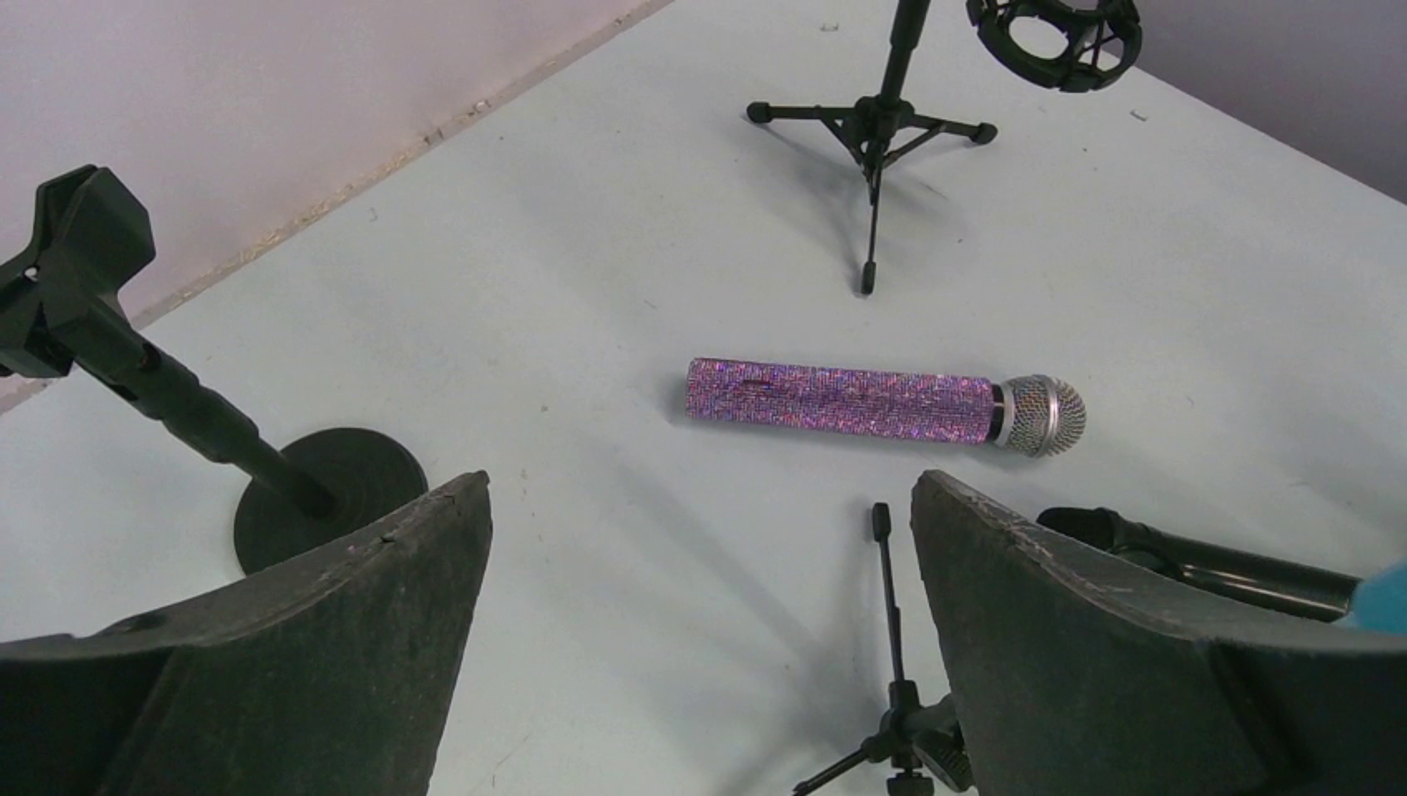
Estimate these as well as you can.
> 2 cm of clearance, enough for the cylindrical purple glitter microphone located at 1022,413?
No
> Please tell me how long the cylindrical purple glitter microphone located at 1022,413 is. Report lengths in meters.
Looks like 0.232 m.
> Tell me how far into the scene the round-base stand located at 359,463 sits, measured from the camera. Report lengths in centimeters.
It's roughly 42.9 cm from the lens.
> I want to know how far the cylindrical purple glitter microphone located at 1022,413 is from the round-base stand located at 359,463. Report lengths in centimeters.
Close to 39.5 cm.
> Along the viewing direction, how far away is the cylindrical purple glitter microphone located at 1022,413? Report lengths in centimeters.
Looks like 41.4 cm.
